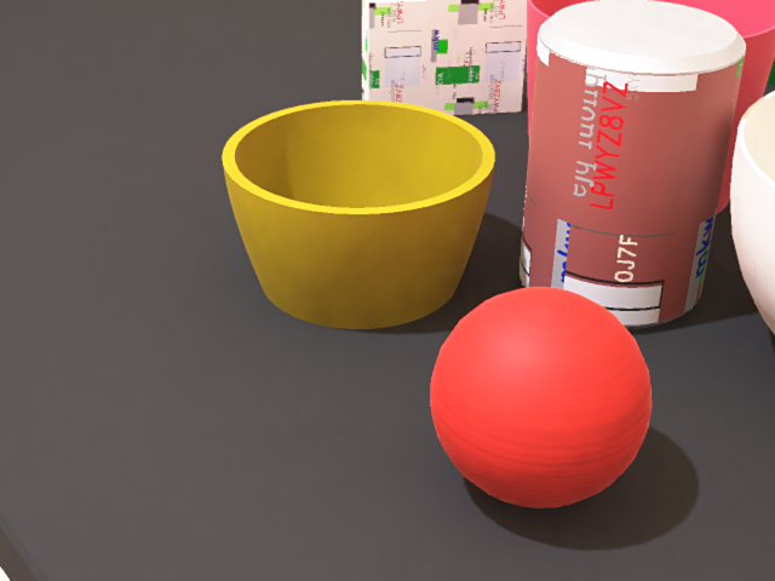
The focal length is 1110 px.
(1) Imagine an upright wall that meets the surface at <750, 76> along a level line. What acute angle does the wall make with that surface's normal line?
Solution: Roughly 85°
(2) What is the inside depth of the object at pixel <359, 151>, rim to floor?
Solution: Roughly 1.9 in
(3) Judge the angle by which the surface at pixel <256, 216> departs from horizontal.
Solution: Roughly 82°
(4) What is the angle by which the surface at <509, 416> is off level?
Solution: Roughly 63°
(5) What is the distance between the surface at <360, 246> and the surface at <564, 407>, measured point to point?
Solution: Roughly 4.7 in
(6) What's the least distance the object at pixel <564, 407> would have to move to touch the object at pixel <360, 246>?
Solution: Roughly 2.2 in
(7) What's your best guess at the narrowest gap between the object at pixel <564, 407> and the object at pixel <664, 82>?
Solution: Roughly 2.3 in
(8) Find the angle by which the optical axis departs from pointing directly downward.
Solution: Roughly 58°
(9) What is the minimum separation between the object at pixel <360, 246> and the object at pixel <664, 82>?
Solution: Roughly 0.5 in
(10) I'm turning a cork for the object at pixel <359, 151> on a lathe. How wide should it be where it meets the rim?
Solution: Roughly 3.8 in
